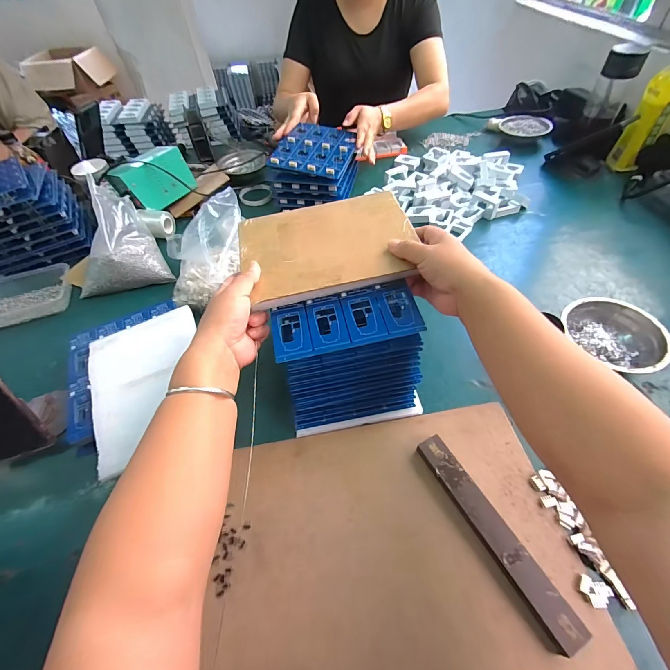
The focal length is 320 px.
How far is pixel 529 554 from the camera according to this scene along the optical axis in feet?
1.058

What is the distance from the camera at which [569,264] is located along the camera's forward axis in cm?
58.5

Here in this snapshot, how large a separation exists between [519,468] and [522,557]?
0.314ft

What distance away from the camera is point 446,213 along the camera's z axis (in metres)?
0.684

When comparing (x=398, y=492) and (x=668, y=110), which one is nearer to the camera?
(x=398, y=492)

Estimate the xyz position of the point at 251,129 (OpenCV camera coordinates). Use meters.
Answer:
(-0.485, -1.201, 1.893)

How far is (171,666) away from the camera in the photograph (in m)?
0.201

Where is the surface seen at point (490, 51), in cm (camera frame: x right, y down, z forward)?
(51.0, -92.8, 106.4)

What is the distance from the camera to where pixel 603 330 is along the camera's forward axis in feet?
1.565

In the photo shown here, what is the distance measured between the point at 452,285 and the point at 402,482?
23.4 centimetres

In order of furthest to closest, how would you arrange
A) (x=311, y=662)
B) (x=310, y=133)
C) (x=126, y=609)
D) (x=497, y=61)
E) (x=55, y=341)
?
(x=497, y=61)
(x=310, y=133)
(x=55, y=341)
(x=311, y=662)
(x=126, y=609)

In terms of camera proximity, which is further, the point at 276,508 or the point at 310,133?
the point at 310,133

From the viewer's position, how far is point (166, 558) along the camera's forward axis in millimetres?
221

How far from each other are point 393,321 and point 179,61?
194.6cm

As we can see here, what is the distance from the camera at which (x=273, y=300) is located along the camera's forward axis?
35.5cm

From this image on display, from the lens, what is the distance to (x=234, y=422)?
1.026 ft

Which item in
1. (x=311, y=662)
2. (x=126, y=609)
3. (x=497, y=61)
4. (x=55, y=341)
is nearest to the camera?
(x=126, y=609)

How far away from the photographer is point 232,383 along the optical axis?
32.9 cm

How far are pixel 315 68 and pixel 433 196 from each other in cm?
58.3

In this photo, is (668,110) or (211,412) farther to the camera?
(668,110)

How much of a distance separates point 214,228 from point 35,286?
494 millimetres

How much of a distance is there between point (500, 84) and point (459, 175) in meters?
0.672

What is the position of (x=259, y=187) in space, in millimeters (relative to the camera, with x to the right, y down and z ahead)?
(-187, -366, 807)
